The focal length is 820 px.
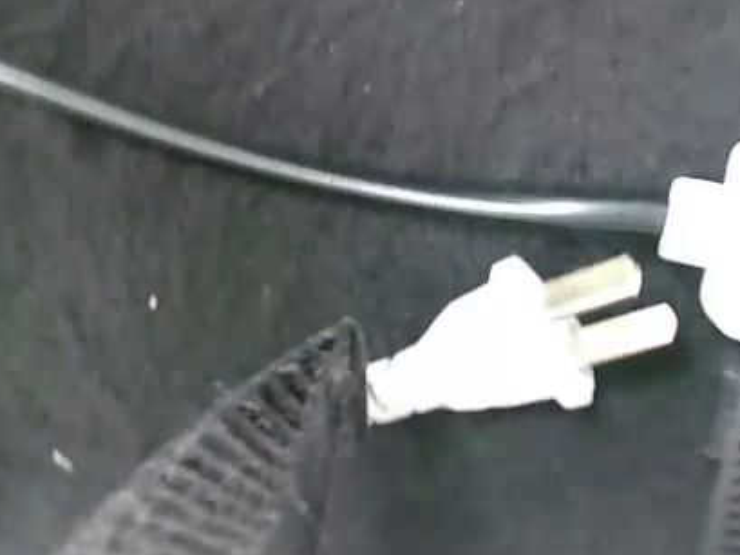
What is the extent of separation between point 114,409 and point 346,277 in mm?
48

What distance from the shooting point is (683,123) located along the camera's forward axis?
11.7 cm

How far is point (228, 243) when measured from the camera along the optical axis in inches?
5.37

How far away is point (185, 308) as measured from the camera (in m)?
0.140

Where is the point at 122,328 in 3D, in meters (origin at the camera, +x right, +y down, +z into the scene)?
(-0.042, 0.009, 0.144)

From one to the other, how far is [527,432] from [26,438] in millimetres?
88

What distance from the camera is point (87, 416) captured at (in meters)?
0.148

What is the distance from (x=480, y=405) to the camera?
0.418 ft

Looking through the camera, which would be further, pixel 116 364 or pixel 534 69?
pixel 116 364

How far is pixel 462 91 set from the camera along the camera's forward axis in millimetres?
123

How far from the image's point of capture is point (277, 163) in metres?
0.132

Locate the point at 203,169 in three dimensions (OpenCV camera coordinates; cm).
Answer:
(-2.7, -1.8, 13.5)

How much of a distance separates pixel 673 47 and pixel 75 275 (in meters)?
0.103

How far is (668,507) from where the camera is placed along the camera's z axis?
0.127 metres

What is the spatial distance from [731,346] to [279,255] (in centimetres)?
7.2

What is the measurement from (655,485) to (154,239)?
0.090 m

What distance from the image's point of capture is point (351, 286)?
13.3 cm

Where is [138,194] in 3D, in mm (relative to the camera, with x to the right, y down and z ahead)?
(-38, -14, 138)

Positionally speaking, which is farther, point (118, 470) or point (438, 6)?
point (118, 470)
